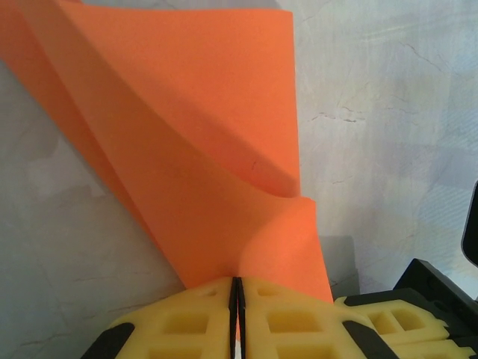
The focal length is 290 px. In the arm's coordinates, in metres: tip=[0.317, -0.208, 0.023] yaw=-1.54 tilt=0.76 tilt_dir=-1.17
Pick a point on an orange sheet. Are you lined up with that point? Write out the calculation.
Orange sheet: pixel (175, 101)
Where the gripper would land if lowered vertically: (225, 284)
Error right in the picture: about -0.019 m
Error up in the picture: about 0.058 m
Picture right, in the arm's axes = (cos(yaw), sin(yaw)) = (cos(-1.54), sin(-1.54)) = (0.031, -1.000)
Picture up, in the arm's axes = (-sin(yaw), cos(yaw)) = (1.000, 0.031)
Move = error right * picture right + error up * picture up = -0.019 * (0.031, -1.000) + 0.058 * (1.000, 0.031) = (0.057, 0.021) m
Goal = tip + move = (0.317, -0.208) + (0.057, 0.021) = (0.374, -0.187) m
Length of the move = sqrt(0.057^2 + 0.021^2) = 0.061 m
Lined up (within 0.02 m)? 0.061 >= 0.02, so no
